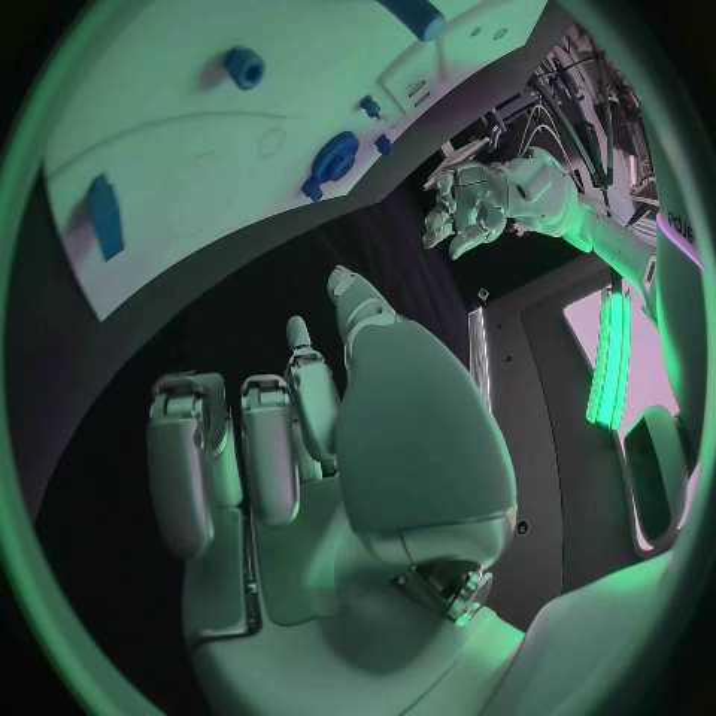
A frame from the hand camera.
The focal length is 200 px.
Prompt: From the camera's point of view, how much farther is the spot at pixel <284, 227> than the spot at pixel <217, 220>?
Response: 15.6 centimeters

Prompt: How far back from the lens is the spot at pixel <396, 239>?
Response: 124.5 centimeters

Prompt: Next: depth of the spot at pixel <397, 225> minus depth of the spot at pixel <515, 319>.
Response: -76.7 centimeters

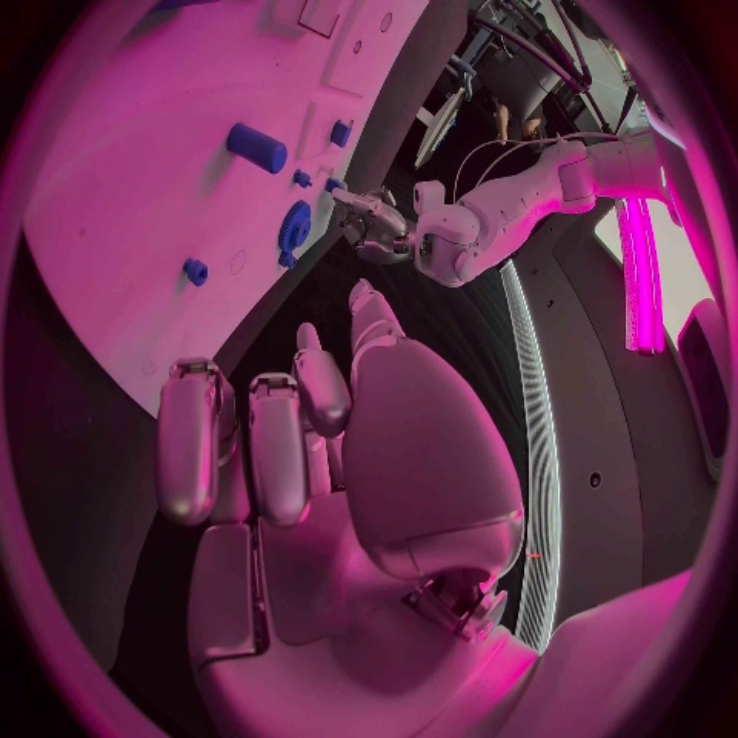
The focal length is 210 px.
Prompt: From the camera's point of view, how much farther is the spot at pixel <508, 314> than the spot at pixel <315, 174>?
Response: 180.1 centimeters

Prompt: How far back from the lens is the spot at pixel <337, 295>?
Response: 71.4 centimeters

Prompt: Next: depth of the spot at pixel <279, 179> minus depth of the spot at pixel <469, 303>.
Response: -123.8 centimeters

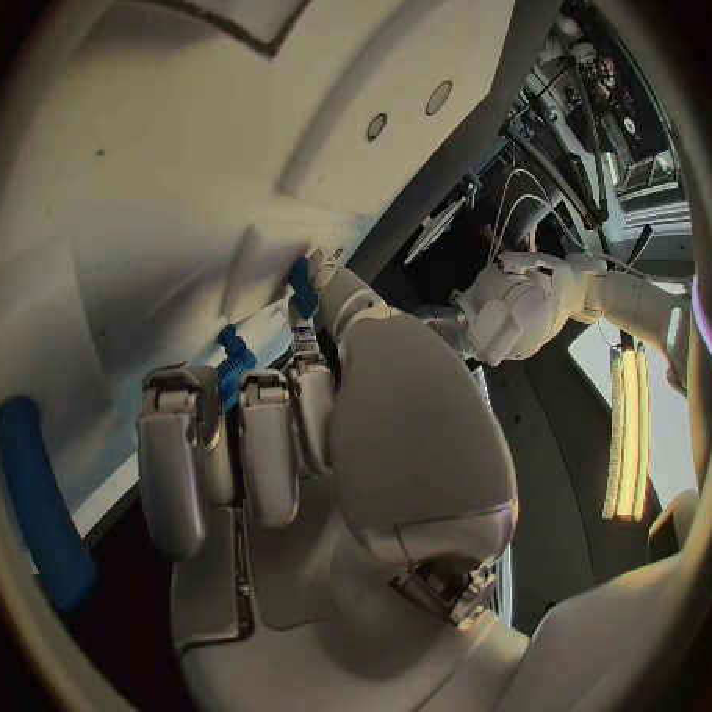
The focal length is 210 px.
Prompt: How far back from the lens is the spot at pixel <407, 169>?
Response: 13.8 centimeters

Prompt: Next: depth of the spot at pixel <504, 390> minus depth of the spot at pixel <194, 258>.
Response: 221.2 centimeters

